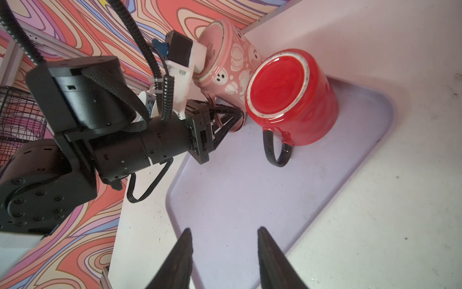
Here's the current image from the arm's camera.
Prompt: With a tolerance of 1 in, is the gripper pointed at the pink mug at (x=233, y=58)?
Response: no

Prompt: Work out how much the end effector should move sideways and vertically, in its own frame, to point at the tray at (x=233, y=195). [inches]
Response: right by 0.9 / down by 4.6

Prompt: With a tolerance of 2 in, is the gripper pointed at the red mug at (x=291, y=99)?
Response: no

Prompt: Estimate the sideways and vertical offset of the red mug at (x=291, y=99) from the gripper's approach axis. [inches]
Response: right by 2.7 / up by 2.1

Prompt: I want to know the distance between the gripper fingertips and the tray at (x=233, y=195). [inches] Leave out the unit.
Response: 7.6

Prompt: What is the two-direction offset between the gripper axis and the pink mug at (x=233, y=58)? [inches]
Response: right by 0.7 / up by 3.4

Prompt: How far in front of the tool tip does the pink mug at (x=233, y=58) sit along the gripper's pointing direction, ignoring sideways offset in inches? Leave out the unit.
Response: 6.6

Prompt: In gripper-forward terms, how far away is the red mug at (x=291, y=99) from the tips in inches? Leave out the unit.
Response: 3.8

